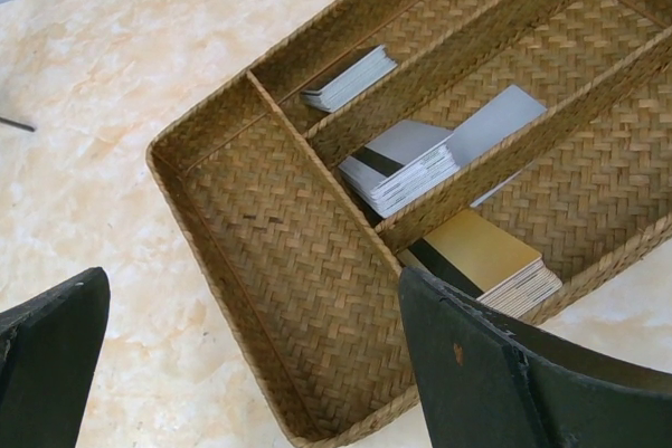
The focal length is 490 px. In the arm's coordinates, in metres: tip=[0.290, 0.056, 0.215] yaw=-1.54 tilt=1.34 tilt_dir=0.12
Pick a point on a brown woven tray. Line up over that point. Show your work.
Brown woven tray: at (593, 20)
Spot straight below the gripper: (365, 366)
Offset right in the picture ≈ 0.189 m
Offset up in the picture ≈ 0.230 m
Picture right, in the arm's axes = (cos(yaw), sin(yaw)) = (cos(-1.54), sin(-1.54)) = (0.031, -1.000)
Picture up, in the arm's axes = (-sin(yaw), cos(yaw)) = (1.000, 0.031)
Move = offset right × picture right + offset up × picture up = 0.189 × (0.031, -1.000) + 0.230 × (1.000, 0.031) = (0.236, -0.182) m
New position = tip + move = (0.290, 0.056) + (0.236, -0.182) = (0.526, -0.126) m
Distance to move = √(0.236² + (-0.182)²) = 0.298 m
Lined up before moving (within 0.02 m)? 0.298 ≥ 0.02, so no
